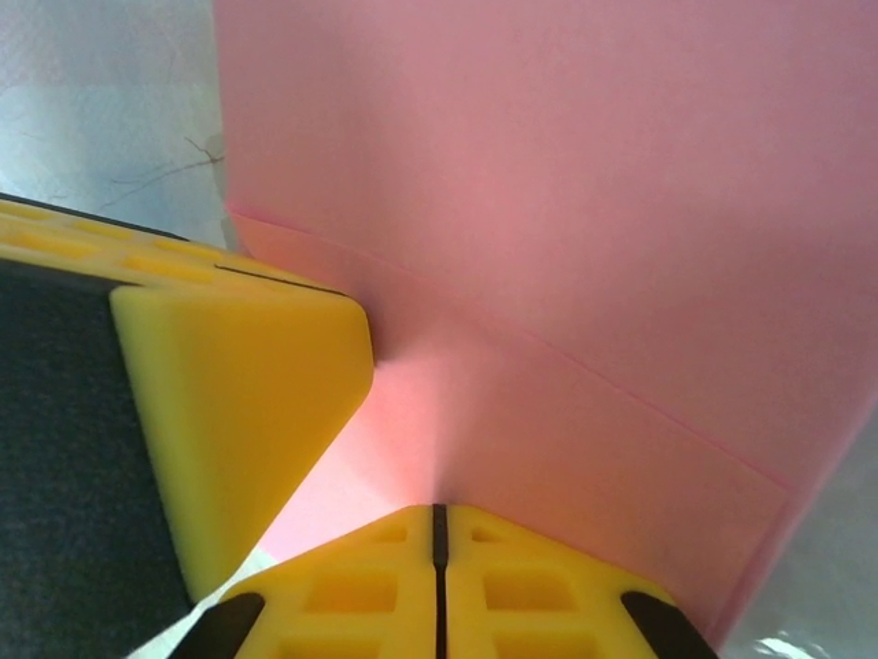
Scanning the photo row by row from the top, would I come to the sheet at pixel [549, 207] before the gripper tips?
Yes
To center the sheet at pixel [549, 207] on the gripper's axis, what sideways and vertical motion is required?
Right: 1.2cm and up: 5.8cm
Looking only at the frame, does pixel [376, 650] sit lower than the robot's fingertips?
Yes
